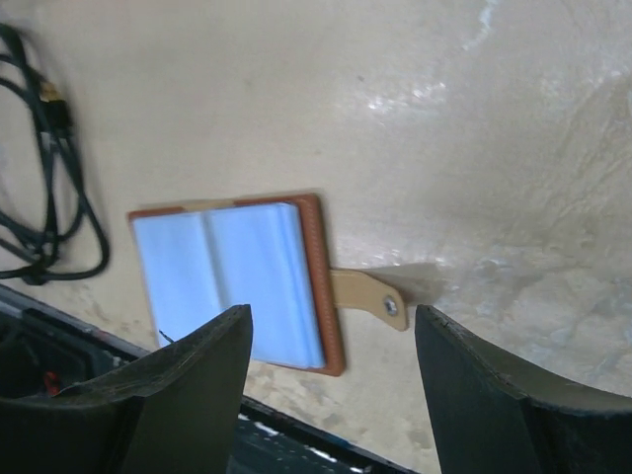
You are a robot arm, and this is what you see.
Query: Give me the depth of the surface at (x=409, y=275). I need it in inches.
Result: 8 in
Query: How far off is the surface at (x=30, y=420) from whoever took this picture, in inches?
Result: 2 in
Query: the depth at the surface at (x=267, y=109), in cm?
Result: 23 cm
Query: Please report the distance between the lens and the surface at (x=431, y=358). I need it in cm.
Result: 12 cm
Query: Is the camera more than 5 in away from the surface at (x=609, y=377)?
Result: yes
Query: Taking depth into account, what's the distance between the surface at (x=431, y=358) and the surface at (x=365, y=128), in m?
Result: 0.12 m
